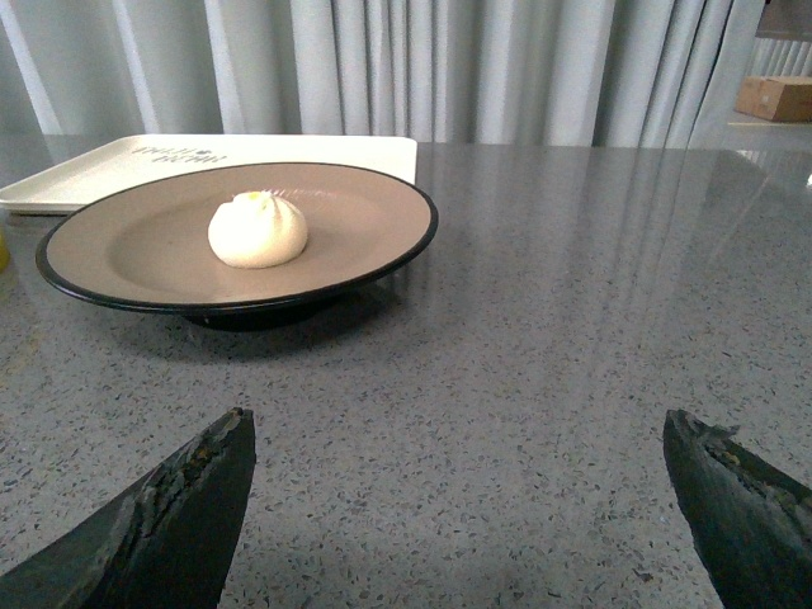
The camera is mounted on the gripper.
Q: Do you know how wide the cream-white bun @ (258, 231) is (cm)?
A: About 6 cm across.
